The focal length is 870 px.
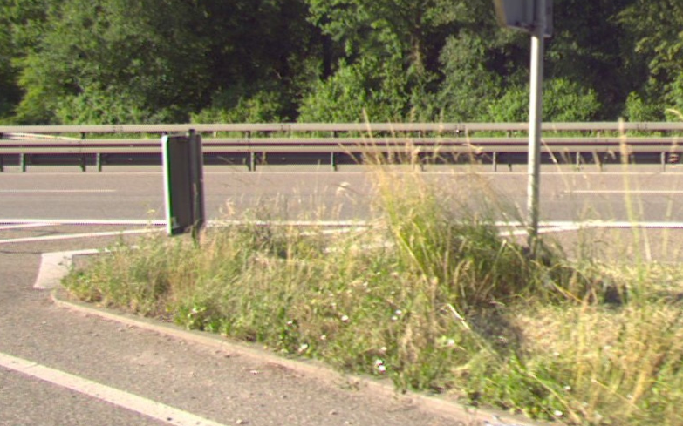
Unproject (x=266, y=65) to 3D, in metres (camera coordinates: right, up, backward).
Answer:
(-4.34, 8.56, -53.23)

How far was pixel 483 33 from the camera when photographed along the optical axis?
125 ft

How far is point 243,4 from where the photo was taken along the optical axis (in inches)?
2070

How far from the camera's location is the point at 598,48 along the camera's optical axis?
41.1 metres

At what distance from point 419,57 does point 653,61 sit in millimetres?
12272

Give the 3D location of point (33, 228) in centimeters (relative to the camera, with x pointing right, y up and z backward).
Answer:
(-370, -14, -1188)

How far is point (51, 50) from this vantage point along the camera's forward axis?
51.0 m

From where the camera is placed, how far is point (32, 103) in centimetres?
5601

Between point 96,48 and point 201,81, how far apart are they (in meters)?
5.45

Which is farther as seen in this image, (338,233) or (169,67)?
(169,67)

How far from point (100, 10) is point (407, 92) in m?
15.3

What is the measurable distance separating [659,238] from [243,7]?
46734 mm

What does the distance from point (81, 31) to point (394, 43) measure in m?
19.4

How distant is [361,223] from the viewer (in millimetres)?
11092

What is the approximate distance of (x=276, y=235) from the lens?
1044 centimetres

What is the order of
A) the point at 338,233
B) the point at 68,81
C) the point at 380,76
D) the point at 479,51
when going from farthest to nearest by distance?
the point at 68,81, the point at 380,76, the point at 479,51, the point at 338,233

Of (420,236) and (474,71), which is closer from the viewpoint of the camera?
(420,236)

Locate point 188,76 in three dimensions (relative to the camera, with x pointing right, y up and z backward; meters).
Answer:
(-7.95, 7.20, -48.67)

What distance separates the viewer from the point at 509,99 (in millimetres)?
37982

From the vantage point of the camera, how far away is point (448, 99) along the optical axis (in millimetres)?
40468

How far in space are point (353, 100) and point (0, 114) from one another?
27.8 m

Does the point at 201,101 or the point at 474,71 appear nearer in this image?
the point at 474,71

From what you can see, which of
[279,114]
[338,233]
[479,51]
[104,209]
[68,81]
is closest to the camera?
[338,233]
